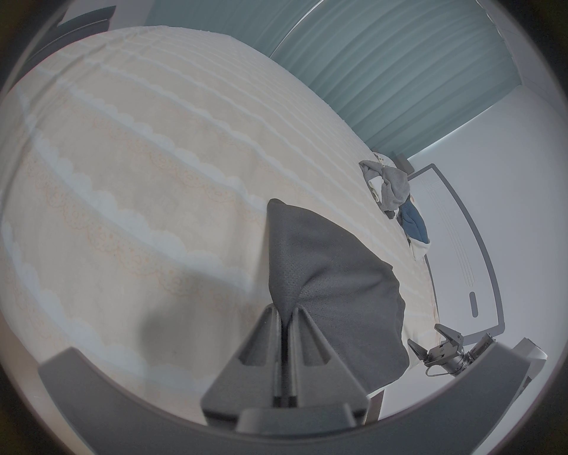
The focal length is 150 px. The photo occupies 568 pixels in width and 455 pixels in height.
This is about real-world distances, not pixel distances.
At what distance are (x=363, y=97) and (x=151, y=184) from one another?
1664mm

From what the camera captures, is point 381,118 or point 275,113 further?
point 381,118

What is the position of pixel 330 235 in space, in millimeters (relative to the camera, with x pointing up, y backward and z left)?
(-8, -169, -54)

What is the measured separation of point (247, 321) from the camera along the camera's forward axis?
98 mm

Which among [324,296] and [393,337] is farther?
[393,337]

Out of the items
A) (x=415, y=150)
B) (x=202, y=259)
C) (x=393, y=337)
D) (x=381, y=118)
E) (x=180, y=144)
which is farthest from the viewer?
(x=415, y=150)

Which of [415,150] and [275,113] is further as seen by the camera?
[415,150]

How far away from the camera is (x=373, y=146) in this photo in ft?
4.585

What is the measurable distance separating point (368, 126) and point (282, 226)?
5.569 feet

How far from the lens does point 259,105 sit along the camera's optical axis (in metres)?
0.242

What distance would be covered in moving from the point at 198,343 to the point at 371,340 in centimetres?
19.9

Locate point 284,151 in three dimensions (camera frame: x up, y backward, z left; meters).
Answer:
(0.115, -0.220, -0.002)

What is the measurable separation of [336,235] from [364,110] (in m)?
1.595

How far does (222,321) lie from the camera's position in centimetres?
8.8

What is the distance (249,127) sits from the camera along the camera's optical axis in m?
0.193

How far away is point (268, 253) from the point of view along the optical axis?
13.3cm

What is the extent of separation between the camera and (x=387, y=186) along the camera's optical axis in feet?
1.395

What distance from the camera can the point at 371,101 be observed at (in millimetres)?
1014

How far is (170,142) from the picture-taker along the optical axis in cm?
11.2

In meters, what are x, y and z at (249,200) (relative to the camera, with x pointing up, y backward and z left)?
(0.026, -0.144, 0.032)

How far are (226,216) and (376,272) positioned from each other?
0.226 m

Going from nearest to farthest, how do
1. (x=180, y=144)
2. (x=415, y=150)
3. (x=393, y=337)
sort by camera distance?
(x=180, y=144), (x=393, y=337), (x=415, y=150)

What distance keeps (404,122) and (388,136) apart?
0.232 meters
